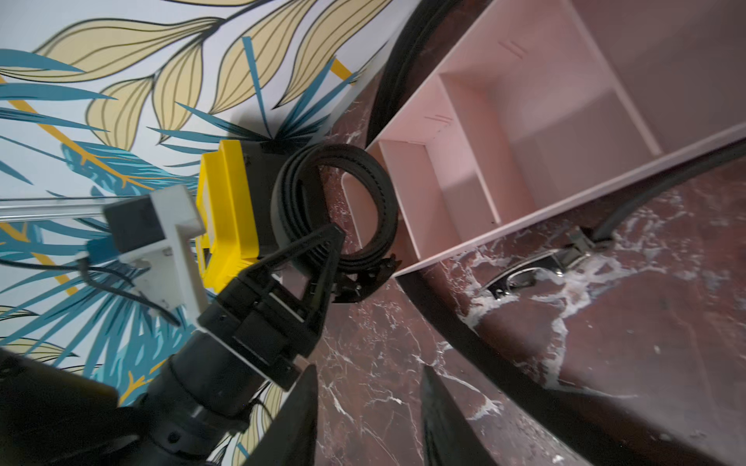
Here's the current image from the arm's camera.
Q: aligned with the belt seen at x=366, y=263 within 2 cm? Reply YES or NO.
A: NO.
Q: Forward gap along the gripper's pointing direction between gripper tips and the belt seen at x=366, y=263 (centimetres)?
A: 12.6 cm.
